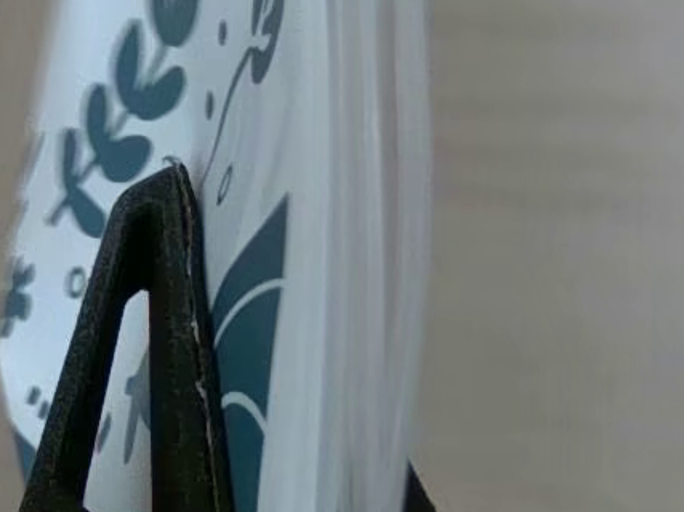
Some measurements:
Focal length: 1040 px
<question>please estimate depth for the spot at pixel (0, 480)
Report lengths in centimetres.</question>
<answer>It's roughly 30.5 centimetres from the lens.</answer>
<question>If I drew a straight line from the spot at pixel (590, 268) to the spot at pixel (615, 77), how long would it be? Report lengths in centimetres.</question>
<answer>Around 4.3 centimetres.</answer>
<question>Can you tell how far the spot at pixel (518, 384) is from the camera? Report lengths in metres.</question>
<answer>Its depth is about 0.246 metres.</answer>
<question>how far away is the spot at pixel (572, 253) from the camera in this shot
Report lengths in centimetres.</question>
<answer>That's 24.5 centimetres.</answer>
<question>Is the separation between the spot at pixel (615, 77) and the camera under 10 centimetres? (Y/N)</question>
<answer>N.</answer>
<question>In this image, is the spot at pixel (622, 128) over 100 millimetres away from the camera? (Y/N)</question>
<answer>Y.</answer>
